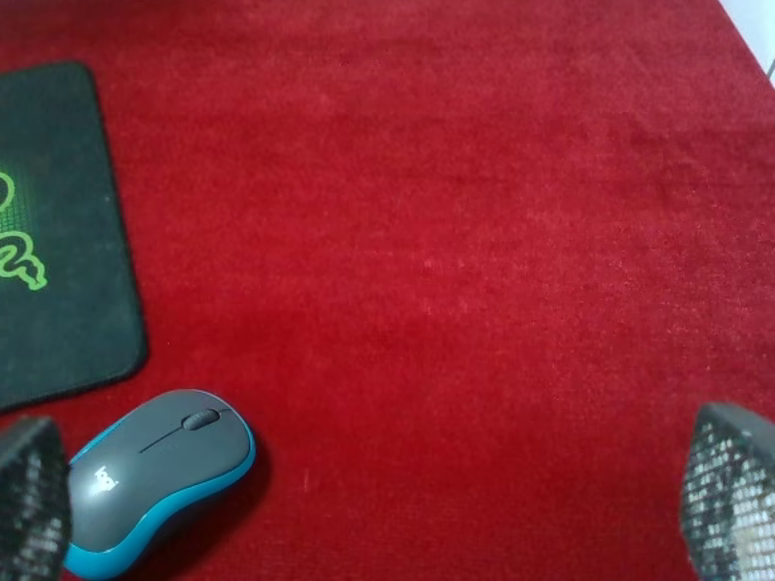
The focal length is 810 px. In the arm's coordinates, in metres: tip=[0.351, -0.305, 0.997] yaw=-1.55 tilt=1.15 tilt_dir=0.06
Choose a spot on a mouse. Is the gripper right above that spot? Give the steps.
Mouse: pixel (181, 448)
Where the gripper would land: below the picture
Gap right in the picture ≈ -0.087 m
Gap up in the picture ≈ 0.125 m
Picture right, in the arm's axes = (cos(yaw), sin(yaw)) = (cos(-1.55), sin(-1.55)) = (0.021, -1.000)
Picture up, in the arm's axes = (-sin(yaw), cos(yaw)) = (1.000, 0.021)
Move = gap right · picture right + gap up · picture up = -0.087 · (0.021, -1.000) + 0.125 · (1.000, 0.021) = (0.123, 0.090) m
Target = tip + move = (0.351, -0.305) + (0.123, 0.090) = (0.474, -0.215) m
Distance to move = √(0.123² + 0.090²) = 0.152 m
Lined up (within 0.02 m)? 0.152 ≥ 0.02, so no
